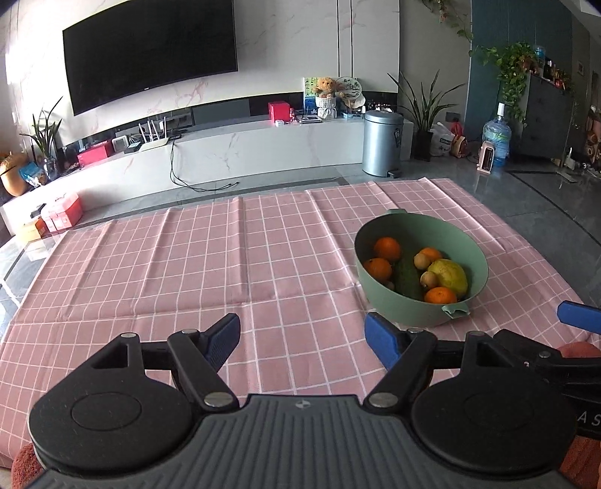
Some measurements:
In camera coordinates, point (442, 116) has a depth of two hundred two centimetres.
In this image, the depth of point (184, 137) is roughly one hundred fifty-nine centimetres.
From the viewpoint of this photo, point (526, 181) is one hundred seventy-five centimetres away.
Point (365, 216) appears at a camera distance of fifty-seven centimetres.
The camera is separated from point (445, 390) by six centimetres.
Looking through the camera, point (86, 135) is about one hundred forty-eight centimetres away.
